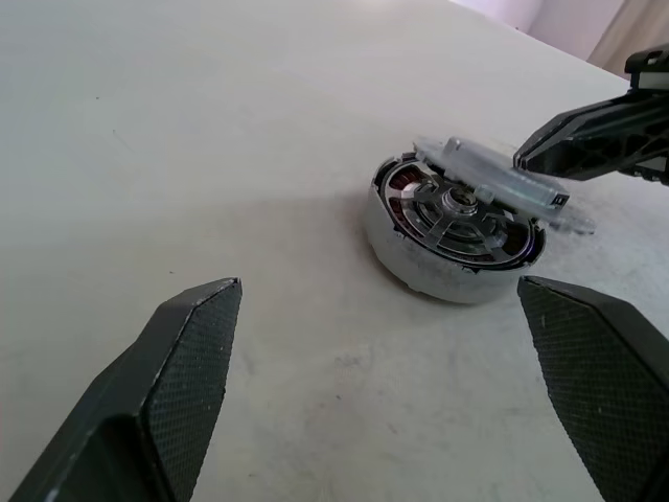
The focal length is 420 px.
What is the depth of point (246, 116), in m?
0.264
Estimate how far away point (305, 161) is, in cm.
24.4
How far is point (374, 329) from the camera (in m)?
0.175
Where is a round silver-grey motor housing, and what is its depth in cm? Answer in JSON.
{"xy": [458, 248], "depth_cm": 18.5}
